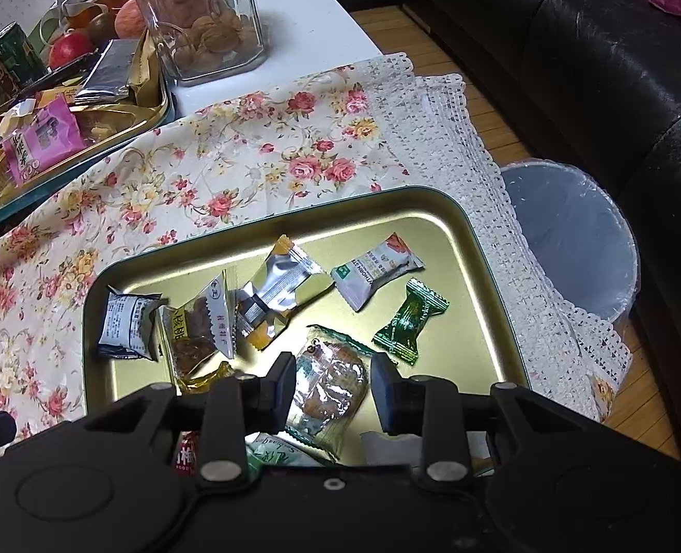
Give the depth of the gold tray at pixel column 493, row 290 relative to the camera. Answer in m. Number only.
Answer: 0.255
Does the wrapped biscuit at pixel column 327, row 393 lie beyond 0.1 meters of the camera? Answer yes or no.
Answer: Yes.
From the wrapped biscuit at pixel column 327, row 393, how far is the gold tray at pixel column 493, row 290, in m? Number only.
Answer: 0.133
depth check: the point at column 510, row 535 beyond the point at column 374, row 449? Answer yes or no.
Answer: No.
Need the farther of the point at column 295, row 425 and the point at column 507, row 172 from the camera.
Answer: point at column 507, row 172
What depth would a depth sensor at the camera report for the point at column 201, row 340, in m? Number only.
Answer: 0.246
The point at column 191, row 56: more than 0.57 meters from the lens or not? Answer yes or no.
Answer: No.
